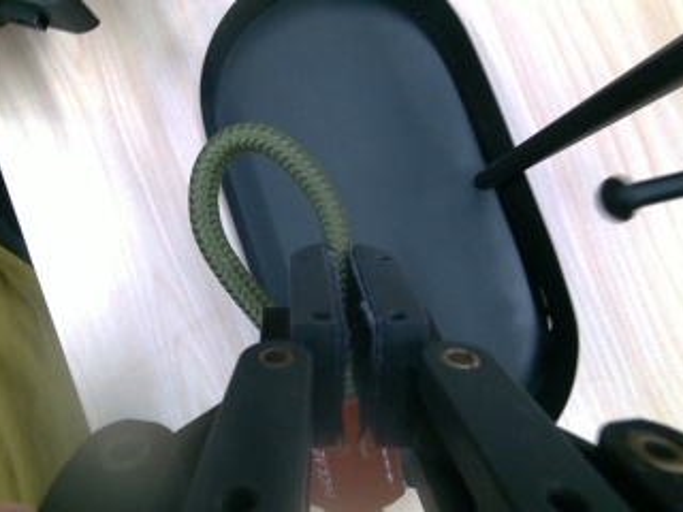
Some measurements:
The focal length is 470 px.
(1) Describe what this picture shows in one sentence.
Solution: A dark robotic gripper holds a loop of green braided cord over a black oval tray on a pale wood-grain surface, with black rods at the right and yellow-green fabric at the left.
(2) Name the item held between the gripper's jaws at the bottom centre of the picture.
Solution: It is a looped length of braided green cord with a reddish-orange piece at its lower end.
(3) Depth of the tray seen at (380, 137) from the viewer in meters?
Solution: 0.28 m
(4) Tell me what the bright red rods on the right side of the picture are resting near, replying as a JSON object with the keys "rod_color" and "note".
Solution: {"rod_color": "black", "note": "The rods on the right are black, not bright red; one of them reaches over the edge of the dark tray."}
